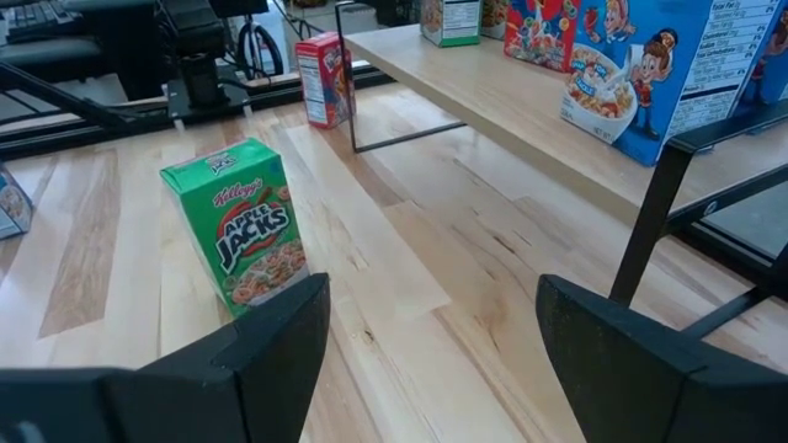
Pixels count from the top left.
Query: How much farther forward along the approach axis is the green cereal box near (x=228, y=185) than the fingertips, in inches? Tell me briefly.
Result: Approx. 6.4 inches.
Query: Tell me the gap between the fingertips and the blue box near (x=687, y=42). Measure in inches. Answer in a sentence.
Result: That's about 6.0 inches.
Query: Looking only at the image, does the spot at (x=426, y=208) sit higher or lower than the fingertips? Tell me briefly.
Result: The spot at (x=426, y=208) is higher in the image.
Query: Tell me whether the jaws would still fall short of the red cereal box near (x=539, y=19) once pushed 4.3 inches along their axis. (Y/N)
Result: Y.
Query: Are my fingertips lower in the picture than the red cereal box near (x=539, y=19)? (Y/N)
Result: Y.
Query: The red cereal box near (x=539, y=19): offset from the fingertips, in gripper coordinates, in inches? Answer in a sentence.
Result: Move 4.0 inches right, 3.9 inches up and 10.1 inches forward.
